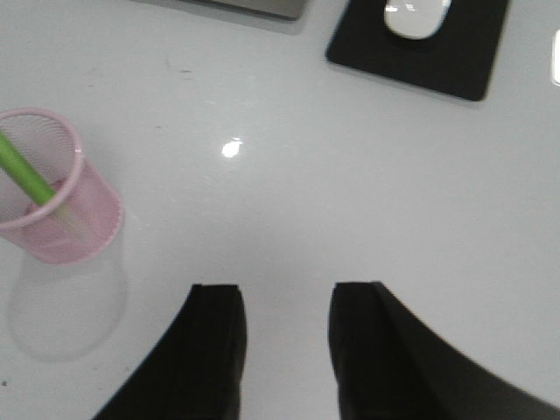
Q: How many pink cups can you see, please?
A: Just one.
Q: Let me know the depth of pixel (507, 153).
A: About 0.401 meters.
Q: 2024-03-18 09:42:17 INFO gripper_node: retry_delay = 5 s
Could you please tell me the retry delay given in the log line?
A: The retry delay is 5 s.
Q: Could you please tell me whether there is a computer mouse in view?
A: Yes, there is.
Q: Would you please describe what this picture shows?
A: A pale tabletop holds a pink mesh cup with a green stick-like object in it and a white mouse on a black pad, with two dark gripper fingers at the bottom edge.
